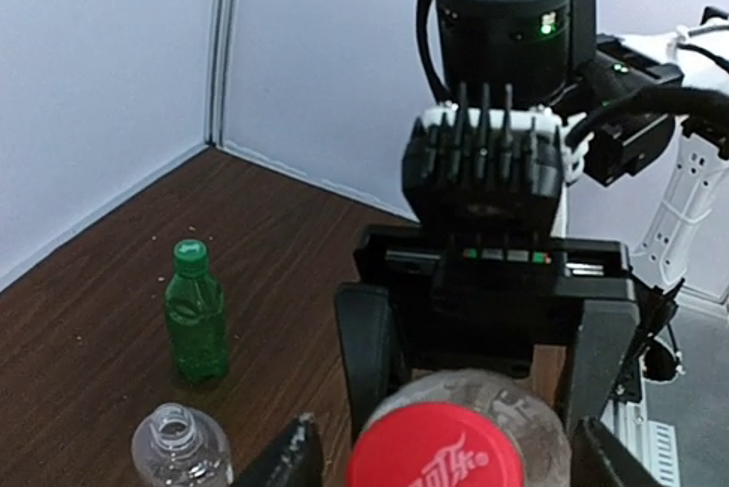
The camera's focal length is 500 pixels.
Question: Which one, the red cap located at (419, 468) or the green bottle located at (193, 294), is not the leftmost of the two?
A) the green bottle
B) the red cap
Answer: B) the red cap

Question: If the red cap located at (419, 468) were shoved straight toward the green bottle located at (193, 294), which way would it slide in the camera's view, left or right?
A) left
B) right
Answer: A) left

